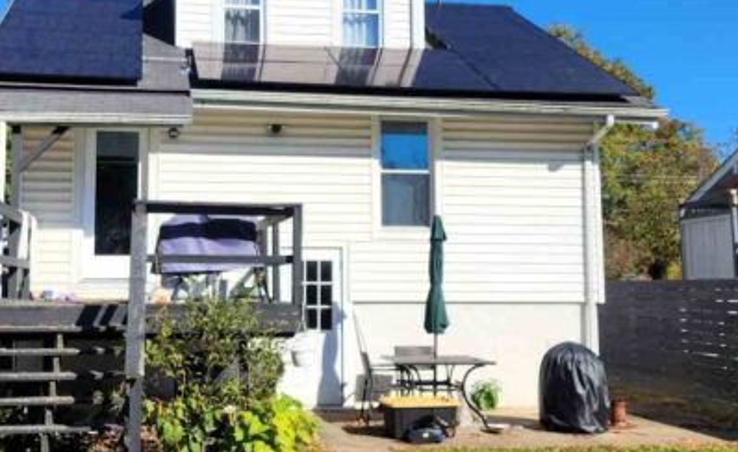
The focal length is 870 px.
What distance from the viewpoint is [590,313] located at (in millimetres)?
12167

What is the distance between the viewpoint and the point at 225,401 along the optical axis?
7.58m

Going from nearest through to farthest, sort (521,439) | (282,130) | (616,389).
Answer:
(521,439) < (282,130) < (616,389)

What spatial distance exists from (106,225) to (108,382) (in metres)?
2.83

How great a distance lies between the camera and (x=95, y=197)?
35.0 ft

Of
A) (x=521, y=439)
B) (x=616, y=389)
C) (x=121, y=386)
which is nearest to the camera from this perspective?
(x=121, y=386)

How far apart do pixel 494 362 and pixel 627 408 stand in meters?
2.67

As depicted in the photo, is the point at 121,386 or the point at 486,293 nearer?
the point at 121,386

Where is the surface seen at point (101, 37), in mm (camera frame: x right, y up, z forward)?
(-3799, 2668, 11997)

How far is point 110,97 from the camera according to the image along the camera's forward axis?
1008 centimetres

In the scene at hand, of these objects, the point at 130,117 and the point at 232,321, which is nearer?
the point at 232,321

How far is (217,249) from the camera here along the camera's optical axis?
8981mm

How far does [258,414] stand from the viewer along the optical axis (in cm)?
767

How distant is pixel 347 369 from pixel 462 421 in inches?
71.0

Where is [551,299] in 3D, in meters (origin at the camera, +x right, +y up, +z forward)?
(2.48, -0.99, 12.12)

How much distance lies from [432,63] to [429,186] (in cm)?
198

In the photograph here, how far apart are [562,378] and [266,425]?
3.84 m

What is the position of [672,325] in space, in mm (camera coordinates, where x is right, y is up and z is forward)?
(5068, -1651, 15089)

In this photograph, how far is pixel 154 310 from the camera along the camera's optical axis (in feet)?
26.5

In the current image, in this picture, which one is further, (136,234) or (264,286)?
(264,286)

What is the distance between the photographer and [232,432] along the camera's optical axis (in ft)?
24.8

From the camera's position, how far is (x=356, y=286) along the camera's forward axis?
11531 mm

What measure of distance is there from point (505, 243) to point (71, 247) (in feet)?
18.8
